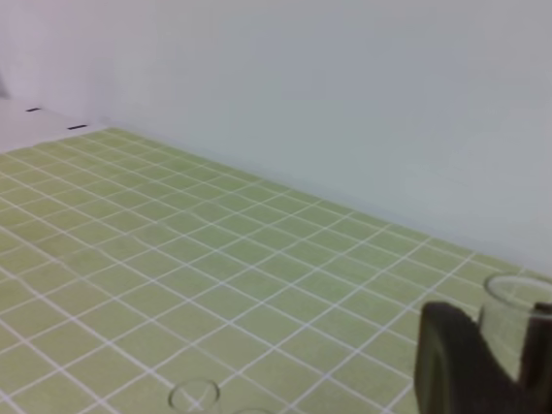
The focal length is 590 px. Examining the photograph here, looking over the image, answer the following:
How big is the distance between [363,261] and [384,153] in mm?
134

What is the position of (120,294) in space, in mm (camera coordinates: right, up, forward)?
(-128, -72, 486)

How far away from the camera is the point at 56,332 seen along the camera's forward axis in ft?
1.426

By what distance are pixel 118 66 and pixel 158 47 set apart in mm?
100

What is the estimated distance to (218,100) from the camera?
30.16 inches

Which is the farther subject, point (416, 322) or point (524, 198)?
point (524, 198)

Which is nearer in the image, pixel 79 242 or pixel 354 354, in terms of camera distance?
pixel 354 354

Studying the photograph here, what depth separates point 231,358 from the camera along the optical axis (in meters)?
0.416

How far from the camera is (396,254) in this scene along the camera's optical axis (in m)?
0.575

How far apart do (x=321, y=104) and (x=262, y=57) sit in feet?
0.314

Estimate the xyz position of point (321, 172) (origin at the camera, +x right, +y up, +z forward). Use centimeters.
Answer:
(5.3, 4.1, 69.3)

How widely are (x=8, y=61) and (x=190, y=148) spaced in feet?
1.562

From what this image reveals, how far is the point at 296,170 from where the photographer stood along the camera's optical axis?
717 mm

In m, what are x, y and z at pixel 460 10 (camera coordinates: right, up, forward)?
(0.164, 0.175, 0.536)

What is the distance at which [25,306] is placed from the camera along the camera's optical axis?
46.3cm

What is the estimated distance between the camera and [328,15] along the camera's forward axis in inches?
24.53

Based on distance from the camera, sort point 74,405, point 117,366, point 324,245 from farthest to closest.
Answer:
point 324,245 → point 117,366 → point 74,405

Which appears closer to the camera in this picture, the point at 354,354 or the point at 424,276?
the point at 354,354

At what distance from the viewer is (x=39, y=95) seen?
104.6 centimetres

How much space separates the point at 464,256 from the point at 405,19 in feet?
0.769

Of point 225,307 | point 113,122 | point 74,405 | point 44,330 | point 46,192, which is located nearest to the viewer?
point 74,405

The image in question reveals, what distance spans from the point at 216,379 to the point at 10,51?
0.887m

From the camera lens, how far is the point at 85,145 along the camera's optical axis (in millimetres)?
832
